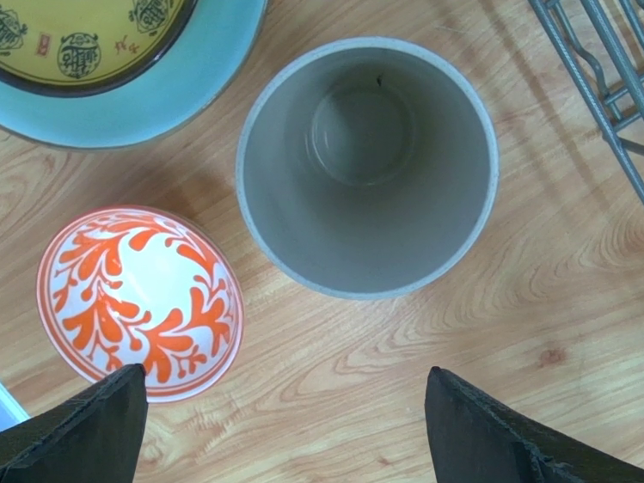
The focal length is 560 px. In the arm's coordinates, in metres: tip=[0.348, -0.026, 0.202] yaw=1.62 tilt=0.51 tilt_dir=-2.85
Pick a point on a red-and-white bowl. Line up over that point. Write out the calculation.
Red-and-white bowl: at (139, 302)
Spot straight below the gripper: (310, 298)
Offset right in the image ≈ -0.118 m
Offset up in the image ≈ -0.052 m
Image right, in the arm's axes = (cos(yaw), sin(yaw)) = (cos(1.62), sin(1.62)) = (-0.049, 0.999)
Image up, in the arm's axes = (-sin(yaw), cos(yaw)) = (-0.999, -0.049)
Move = offset right × image right + offset up × image up = -0.118 × (-0.049, 0.999) + (-0.052) × (-0.999, -0.049) = (0.058, -0.115) m
Target = tip + move = (0.348, -0.026) + (0.058, -0.115) = (0.406, -0.141) m
Length of the move = √(0.058² + (-0.115)²) = 0.129 m
Lined up to begin with (within 0.02 m)? 0.129 ≥ 0.02, so no
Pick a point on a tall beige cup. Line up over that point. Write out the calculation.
Tall beige cup: at (365, 162)
Spot straight below the gripper: (310, 298)
Offset right in the image ≈ 0.017 m
Offset up in the image ≈ 0.033 m
Image right, in the arm's axes = (cos(yaw), sin(yaw)) = (cos(1.62), sin(1.62)) = (-0.049, 0.999)
Image up, in the arm's axes = (-sin(yaw), cos(yaw)) = (-0.999, -0.049)
Move = offset right × image right + offset up × image up = 0.017 × (-0.049, 0.999) + 0.033 × (-0.999, -0.049) = (-0.034, 0.015) m
Target = tip + move = (0.348, -0.026) + (-0.034, 0.015) = (0.314, -0.011) m
Length of the move = √((-0.034)² + 0.015²) = 0.037 m
Lined up to begin with (within 0.02 m)? 0.037 ≥ 0.02, so no
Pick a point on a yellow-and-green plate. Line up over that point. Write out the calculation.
Yellow-and-green plate: at (79, 46)
Spot straight below the gripper: (310, 298)
Offset right in the image ≈ -0.127 m
Offset up in the image ≈ 0.091 m
Image right, in the arm's axes = (cos(yaw), sin(yaw)) = (cos(1.62), sin(1.62)) = (-0.049, 0.999)
Image up, in the arm's axes = (-sin(yaw), cos(yaw)) = (-0.999, -0.049)
Move = offset right × image right + offset up × image up = -0.127 × (-0.049, 0.999) + 0.091 × (-0.999, -0.049) = (-0.085, -0.131) m
Target = tip + move = (0.348, -0.026) + (-0.085, -0.131) = (0.263, -0.157) m
Length of the move = √((-0.085)² + (-0.131)²) = 0.156 m
Lined up to begin with (within 0.02 m)? 0.156 ≥ 0.02, so no
